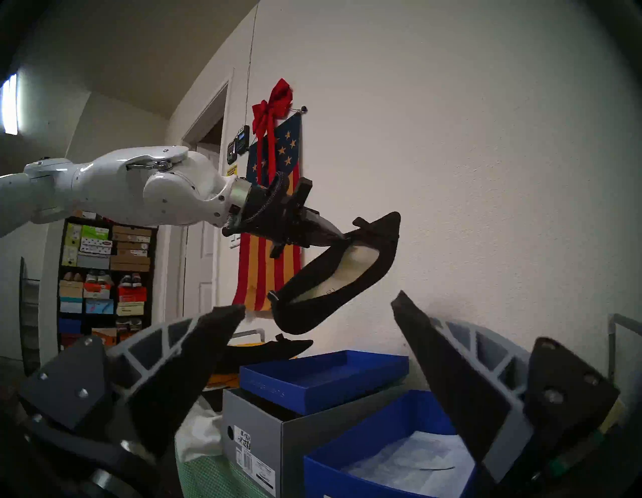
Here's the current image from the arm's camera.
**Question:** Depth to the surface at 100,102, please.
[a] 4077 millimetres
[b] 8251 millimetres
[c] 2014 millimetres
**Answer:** [c] 2014 millimetres

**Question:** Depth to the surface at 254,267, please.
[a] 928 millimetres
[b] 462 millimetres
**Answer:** [a] 928 millimetres

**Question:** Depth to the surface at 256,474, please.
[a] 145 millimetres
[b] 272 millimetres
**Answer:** [b] 272 millimetres

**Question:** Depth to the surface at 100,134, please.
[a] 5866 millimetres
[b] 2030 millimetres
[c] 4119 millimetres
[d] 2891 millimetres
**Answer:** [b] 2030 millimetres

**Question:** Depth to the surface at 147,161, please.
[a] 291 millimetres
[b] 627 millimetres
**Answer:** [a] 291 millimetres

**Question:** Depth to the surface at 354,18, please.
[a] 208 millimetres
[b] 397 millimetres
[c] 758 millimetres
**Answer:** [c] 758 millimetres

